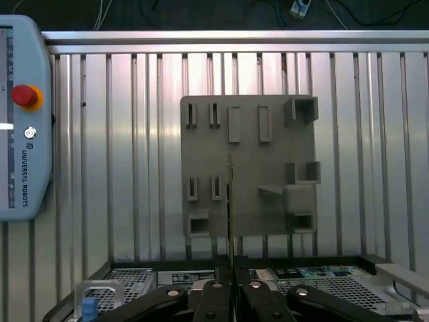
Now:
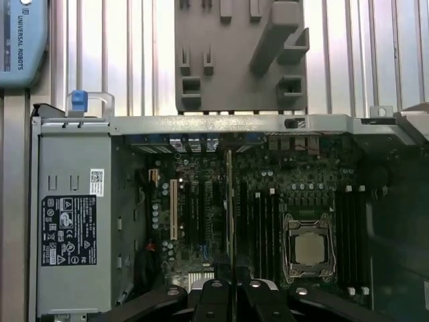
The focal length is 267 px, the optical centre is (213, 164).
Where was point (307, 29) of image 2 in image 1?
[318, 162]
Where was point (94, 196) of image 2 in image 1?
out of view
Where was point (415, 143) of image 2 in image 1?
out of view
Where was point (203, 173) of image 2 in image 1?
hidden
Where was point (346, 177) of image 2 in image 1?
hidden
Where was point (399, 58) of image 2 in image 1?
[412, 175]
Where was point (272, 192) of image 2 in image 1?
out of view
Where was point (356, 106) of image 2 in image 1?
[367, 228]
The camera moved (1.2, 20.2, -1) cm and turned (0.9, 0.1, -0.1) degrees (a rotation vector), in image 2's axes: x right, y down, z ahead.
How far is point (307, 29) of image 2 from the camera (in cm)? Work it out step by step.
In image 1: (318, 162)
Lens distortion: small
Without the rotation = (318, 162) rotated by (-0.9, -0.1, 0.1) degrees = (317, 166)
Parallax in y = 166 - 29 = 137 px
Pixels from centre = 166 - 164 = 2 px
Depth = (focal length * move down - pixels from centre * move ahead) / parallax = (267 * 20.2 - 2 * (-1)) / 137 = (5393.4 - (-2)) / 137 = 5395.4 / 137 = 39.4 cm
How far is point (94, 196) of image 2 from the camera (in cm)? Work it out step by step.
In image 1: out of view, so can't triangulate
Estimated depth: about 24.5 cm
